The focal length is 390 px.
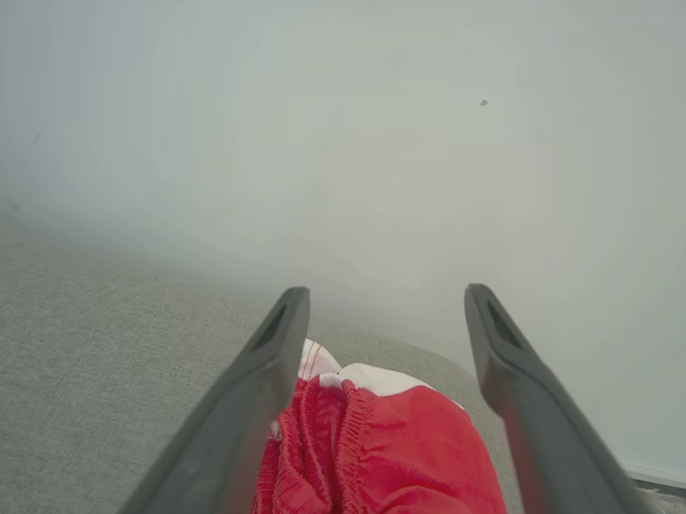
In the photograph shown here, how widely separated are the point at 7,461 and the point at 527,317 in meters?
0.493

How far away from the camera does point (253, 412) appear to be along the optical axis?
0.075m

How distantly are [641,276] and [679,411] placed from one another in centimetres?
30.8

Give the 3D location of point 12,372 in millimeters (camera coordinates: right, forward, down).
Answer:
(-183, 234, 65)

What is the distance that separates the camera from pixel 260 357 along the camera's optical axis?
0.086m

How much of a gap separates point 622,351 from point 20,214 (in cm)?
76.6

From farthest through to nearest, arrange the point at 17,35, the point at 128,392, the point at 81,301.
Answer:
the point at 17,35, the point at 81,301, the point at 128,392

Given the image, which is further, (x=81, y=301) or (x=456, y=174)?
(x=456, y=174)

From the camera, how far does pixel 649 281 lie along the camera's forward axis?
44.2cm

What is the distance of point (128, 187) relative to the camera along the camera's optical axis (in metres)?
0.442

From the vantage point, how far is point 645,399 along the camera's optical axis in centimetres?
53.2

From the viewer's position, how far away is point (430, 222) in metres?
0.430

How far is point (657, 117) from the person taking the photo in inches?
14.18

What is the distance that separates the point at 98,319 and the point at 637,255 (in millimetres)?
544

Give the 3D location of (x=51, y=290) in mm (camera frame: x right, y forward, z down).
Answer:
(-201, 296, 24)

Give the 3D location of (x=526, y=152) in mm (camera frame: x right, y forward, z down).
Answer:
(189, 387, -109)

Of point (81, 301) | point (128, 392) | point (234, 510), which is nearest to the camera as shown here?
point (234, 510)

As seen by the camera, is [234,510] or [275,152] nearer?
[234,510]

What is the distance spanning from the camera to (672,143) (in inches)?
14.56

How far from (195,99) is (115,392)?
271 millimetres

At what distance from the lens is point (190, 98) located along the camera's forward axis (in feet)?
1.289

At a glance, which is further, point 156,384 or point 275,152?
point 275,152

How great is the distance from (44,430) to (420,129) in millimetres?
361
